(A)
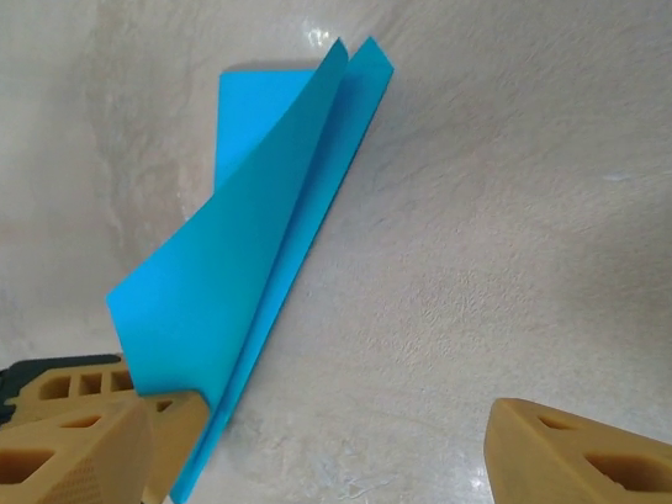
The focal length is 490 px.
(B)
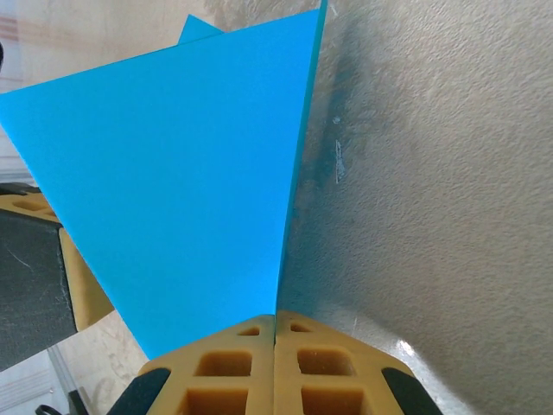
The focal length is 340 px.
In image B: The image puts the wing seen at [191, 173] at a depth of 0.094 m.
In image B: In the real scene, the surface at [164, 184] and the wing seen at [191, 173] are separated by 0.009 m, point to point.
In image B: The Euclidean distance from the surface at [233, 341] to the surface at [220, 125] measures 0.053 m.
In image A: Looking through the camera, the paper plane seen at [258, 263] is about 0.159 m away.
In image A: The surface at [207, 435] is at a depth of 0.203 m.
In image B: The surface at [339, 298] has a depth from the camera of 0.106 m.
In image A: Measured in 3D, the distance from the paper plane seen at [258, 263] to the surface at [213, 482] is 0.137 m.
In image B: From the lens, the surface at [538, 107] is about 0.065 m away.
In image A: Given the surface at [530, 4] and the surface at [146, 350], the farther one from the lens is the surface at [146, 350].
